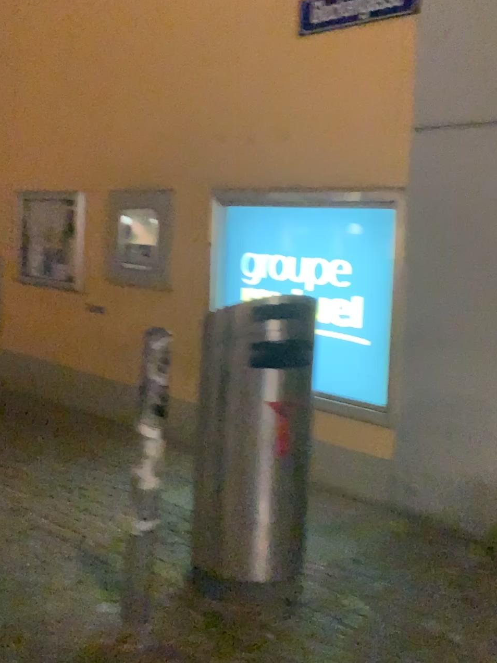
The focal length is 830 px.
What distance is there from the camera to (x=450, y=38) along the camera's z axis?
4.18m

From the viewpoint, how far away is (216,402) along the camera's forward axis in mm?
3533

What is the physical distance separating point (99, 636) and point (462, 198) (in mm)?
2637

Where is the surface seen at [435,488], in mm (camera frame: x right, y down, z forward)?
(970, 811, 4433)

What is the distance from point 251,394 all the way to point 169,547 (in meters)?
0.96

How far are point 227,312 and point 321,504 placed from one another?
170 centimetres

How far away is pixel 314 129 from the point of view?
486cm

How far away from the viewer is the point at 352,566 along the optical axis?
3.91 meters

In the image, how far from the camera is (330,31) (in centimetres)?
473

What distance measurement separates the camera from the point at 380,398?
15.7 feet

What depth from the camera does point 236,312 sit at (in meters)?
3.41

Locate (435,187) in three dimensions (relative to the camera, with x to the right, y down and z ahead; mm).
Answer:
(971, -748, 4314)

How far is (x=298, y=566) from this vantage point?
12.5ft

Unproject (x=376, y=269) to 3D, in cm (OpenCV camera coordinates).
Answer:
(73, -35, 473)

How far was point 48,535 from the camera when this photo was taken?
417 cm
